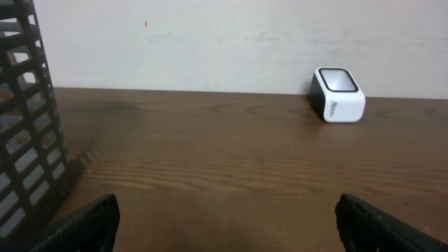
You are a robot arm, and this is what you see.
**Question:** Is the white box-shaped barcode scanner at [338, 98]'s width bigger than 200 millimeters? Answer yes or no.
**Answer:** No.

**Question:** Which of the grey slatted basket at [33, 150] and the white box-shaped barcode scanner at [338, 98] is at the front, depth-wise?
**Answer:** The nearer one is the grey slatted basket.

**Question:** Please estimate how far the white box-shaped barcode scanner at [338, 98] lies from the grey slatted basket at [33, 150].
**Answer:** Around 494 millimeters, point to point.

